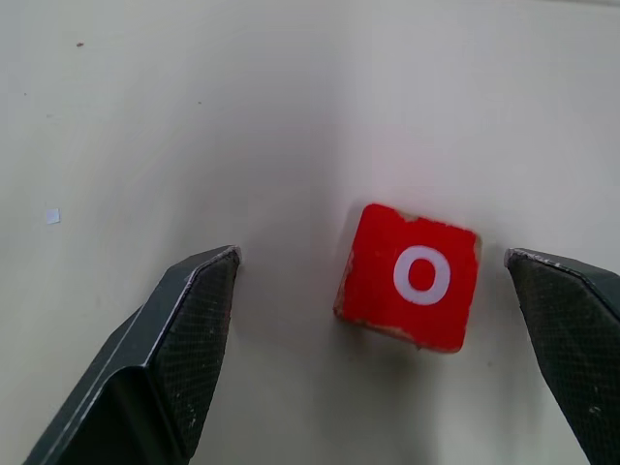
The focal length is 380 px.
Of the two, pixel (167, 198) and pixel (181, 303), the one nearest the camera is pixel (181, 303).
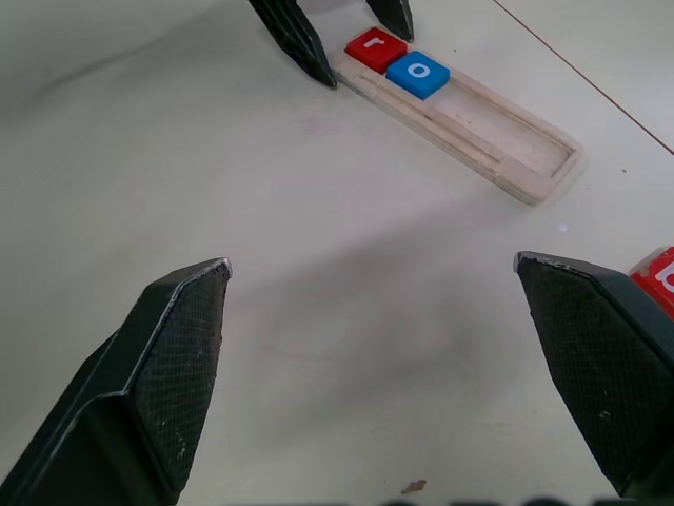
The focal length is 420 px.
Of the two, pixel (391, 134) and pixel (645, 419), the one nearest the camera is pixel (645, 419).
